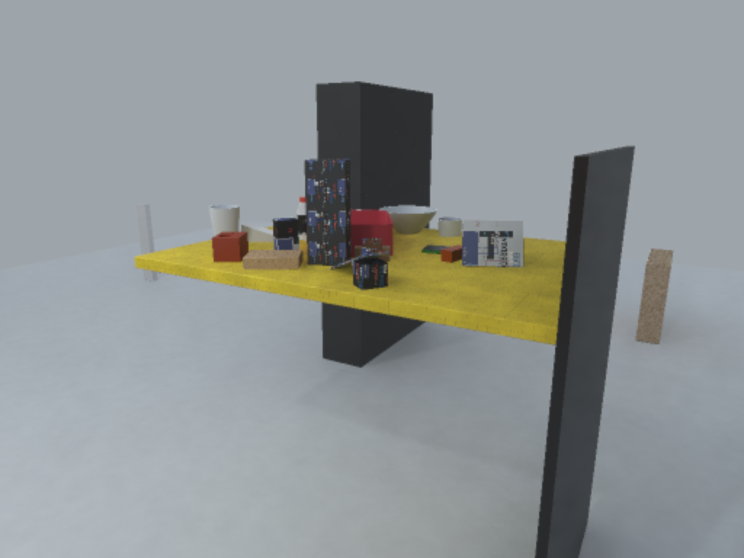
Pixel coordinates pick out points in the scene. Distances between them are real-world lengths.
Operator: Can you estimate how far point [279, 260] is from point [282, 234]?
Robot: 12.0 cm
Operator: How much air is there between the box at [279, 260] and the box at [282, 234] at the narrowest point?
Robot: 2.4 cm
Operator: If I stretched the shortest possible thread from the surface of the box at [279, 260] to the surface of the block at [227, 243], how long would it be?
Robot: 2.0 cm
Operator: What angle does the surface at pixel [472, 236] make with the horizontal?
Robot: 65°
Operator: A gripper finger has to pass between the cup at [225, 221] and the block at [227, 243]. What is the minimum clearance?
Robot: 8.8 cm
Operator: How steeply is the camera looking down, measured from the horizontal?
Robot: 15°
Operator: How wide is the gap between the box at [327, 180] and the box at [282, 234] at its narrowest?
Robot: 5.0 cm
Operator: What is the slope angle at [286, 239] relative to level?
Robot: 90°
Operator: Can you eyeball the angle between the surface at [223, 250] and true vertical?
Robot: 0°
